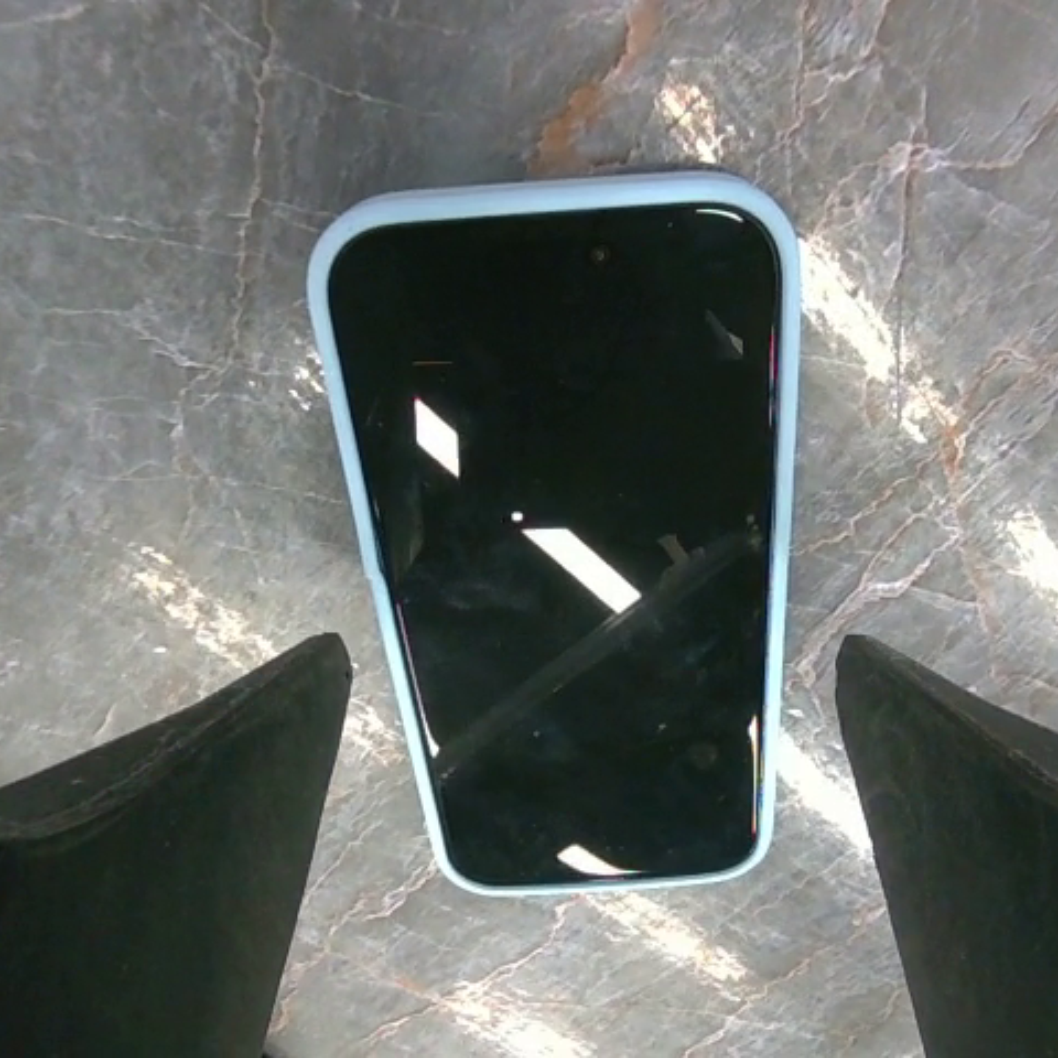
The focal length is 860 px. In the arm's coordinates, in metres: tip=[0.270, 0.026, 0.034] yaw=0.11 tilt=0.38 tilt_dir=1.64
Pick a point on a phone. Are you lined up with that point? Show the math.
Phone: pixel (558, 358)
Where the gripper would land: (590, 612)
Offset right in the image ≈ -0.004 m
Offset up in the image ≈ 0.049 m
Image right, in the arm's axes = (cos(yaw), sin(yaw)) = (cos(0.11), sin(0.11)) = (0.994, 0.110)
Image up, in the arm's axes = (-sin(yaw), cos(yaw)) = (-0.110, 0.994)
Move = offset right · image right + offset up · image up = -0.004 · (0.994, 0.110) + 0.049 · (-0.110, 0.994) = (-0.009, 0.048) m
Target = tip + move = (0.270, 0.026) + (-0.009, 0.048) = (0.261, 0.074) m
Length of the move = √((-0.009)² + 0.048²) = 0.049 m
Lined up (within 0.02 m)? 0.049 ≥ 0.02, so no
